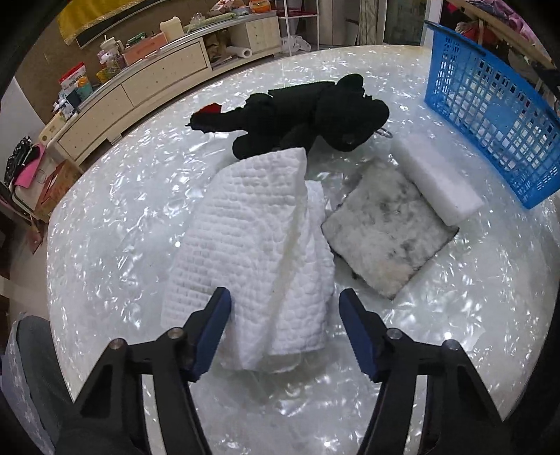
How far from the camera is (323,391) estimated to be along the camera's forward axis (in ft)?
0.346

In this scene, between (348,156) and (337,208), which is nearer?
(337,208)

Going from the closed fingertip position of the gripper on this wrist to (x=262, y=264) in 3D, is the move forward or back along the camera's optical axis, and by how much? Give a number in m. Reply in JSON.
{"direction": "back", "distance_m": 0.026}

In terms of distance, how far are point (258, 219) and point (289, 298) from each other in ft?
0.145

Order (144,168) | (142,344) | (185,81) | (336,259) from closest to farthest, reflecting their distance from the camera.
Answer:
(142,344) → (336,259) → (144,168) → (185,81)

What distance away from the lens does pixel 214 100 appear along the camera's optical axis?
0.814 ft

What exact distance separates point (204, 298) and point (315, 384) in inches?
3.37

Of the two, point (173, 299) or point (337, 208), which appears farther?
point (337, 208)

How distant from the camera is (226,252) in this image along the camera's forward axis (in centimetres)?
11.1

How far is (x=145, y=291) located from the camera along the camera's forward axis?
143mm

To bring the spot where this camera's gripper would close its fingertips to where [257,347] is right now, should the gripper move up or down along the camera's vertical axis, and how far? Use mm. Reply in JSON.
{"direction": "down", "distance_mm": 19}

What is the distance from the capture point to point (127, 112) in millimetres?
905

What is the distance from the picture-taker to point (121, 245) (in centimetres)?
16.3

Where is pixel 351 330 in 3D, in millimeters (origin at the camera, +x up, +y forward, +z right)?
(-45, 90, 32)

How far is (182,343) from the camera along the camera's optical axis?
0.068 metres

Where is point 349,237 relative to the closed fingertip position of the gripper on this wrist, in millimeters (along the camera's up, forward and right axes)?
(32, 5, 44)

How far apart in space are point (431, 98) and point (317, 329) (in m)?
0.316

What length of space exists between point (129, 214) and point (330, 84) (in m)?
0.229

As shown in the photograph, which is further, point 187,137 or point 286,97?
point 187,137

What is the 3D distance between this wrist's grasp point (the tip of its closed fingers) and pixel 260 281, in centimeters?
3.3

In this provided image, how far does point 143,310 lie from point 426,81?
1.738 feet

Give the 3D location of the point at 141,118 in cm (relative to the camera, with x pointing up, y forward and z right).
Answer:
(77.5, 104.9, -94.9)

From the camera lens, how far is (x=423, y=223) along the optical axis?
13.5 cm

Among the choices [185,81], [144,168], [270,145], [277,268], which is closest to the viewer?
[277,268]

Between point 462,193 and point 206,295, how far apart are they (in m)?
0.195

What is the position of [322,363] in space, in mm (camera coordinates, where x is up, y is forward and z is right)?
(-80, 114, 24)

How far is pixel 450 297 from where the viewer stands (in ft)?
0.387
